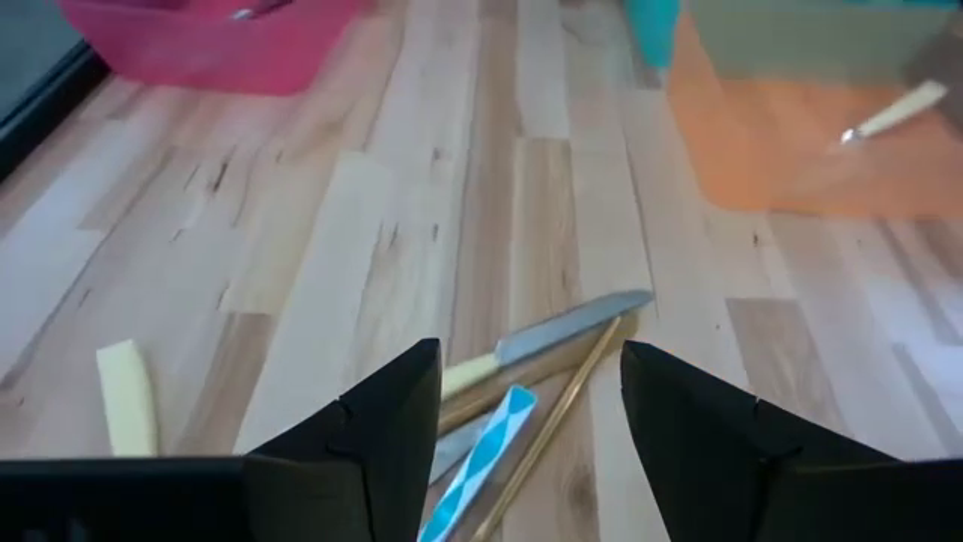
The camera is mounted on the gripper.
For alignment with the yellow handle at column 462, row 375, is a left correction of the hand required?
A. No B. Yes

B. Yes

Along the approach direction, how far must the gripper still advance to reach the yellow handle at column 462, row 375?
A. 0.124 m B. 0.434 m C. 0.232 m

A. 0.124 m

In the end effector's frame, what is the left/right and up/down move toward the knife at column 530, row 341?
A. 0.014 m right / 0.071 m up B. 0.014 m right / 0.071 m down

B. 0.014 m right / 0.071 m down

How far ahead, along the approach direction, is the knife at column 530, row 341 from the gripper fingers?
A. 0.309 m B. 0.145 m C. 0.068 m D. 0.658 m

B. 0.145 m

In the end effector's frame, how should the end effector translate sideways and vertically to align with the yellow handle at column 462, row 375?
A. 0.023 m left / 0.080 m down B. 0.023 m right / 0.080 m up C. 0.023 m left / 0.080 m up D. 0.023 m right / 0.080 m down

A. 0.023 m left / 0.080 m down

